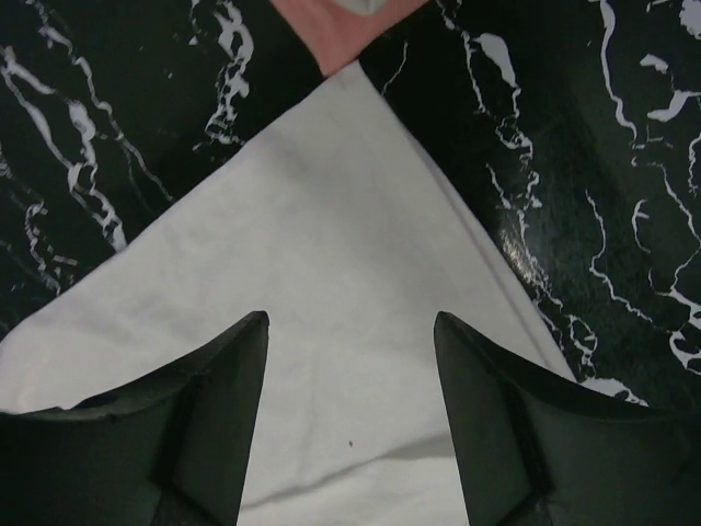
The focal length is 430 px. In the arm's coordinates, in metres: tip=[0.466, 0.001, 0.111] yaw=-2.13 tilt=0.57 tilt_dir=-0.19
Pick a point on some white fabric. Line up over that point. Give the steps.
White fabric: at (326, 229)
Spot straight below the gripper: (390, 246)
Gap right in the picture ≈ -0.036 m
Gap up in the picture ≈ 0.008 m
Picture right, in the arm's axes = (cos(yaw), sin(yaw)) = (cos(-2.13), sin(-2.13)) = (-0.531, -0.848)
Picture up, in the arm's axes = (-sin(yaw), cos(yaw)) = (0.848, -0.531)
Move = gap right · picture right + gap up · picture up = -0.036 · (-0.531, -0.848) + 0.008 · (0.848, -0.531) = (0.026, 0.026) m
Goal = tip + move = (0.466, 0.001) + (0.026, 0.026) = (0.492, 0.027) m
Distance to move = √(0.026² + 0.026²) = 0.037 m
Lined up to begin with (within 0.02 m)? 0.037 ≥ 0.02, so no
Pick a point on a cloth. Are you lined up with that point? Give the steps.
Cloth: at (334, 32)
Spot straight below the gripper: (390, 246)
Gap right in the picture ≈ -0.024 m
Gap up in the picture ≈ 0.102 m
Picture right, in the arm's axes = (cos(yaw), sin(yaw)) = (cos(-2.13), sin(-2.13)) = (-0.531, -0.848)
Picture up, in the arm's axes = (-sin(yaw), cos(yaw)) = (0.848, -0.531)
Move = gap right · picture right + gap up · picture up = -0.024 · (-0.531, -0.848) + 0.102 · (0.848, -0.531) = (0.099, -0.034) m
Goal = tip + move = (0.466, 0.001) + (0.099, -0.034) = (0.565, -0.033) m
Distance to move = √(0.099² + (-0.034)²) = 0.105 m
Lined up (within 0.02 m)? 0.105 ≥ 0.02, so no
